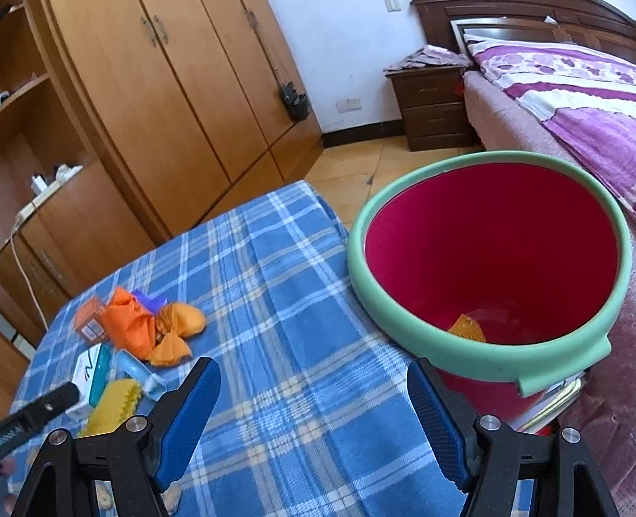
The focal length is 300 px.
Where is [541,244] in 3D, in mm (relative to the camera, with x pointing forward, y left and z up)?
(284, -261, 22)

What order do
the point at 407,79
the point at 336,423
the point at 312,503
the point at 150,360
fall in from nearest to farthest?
the point at 312,503 < the point at 336,423 < the point at 150,360 < the point at 407,79

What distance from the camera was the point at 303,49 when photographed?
5.775 ft

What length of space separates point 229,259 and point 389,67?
5.865 feet

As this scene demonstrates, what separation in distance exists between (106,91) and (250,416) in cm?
100.0

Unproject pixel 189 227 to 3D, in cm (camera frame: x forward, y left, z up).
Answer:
(101.1, 45.8, 11.7)

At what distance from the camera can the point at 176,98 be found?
0.934 m

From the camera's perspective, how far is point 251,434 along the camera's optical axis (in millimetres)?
172

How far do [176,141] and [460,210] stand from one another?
3.252ft

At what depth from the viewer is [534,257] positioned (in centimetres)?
30.6

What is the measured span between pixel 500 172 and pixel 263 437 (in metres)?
0.334

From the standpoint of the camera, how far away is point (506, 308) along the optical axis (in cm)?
37.8

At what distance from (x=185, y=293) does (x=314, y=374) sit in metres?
0.206

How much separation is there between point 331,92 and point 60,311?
6.839 ft

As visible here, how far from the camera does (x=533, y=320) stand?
33.7 centimetres

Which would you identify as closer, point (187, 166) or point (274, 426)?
point (274, 426)

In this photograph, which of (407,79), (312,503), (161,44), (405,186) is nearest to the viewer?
(312,503)

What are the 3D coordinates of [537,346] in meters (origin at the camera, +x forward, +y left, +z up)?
(0.133, -0.125, -0.047)

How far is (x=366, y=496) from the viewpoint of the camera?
12.2 cm

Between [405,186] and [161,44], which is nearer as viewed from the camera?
[405,186]

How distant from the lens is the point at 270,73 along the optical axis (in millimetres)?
1542

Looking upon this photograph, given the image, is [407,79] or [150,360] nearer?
[150,360]

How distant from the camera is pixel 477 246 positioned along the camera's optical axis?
0.347 meters
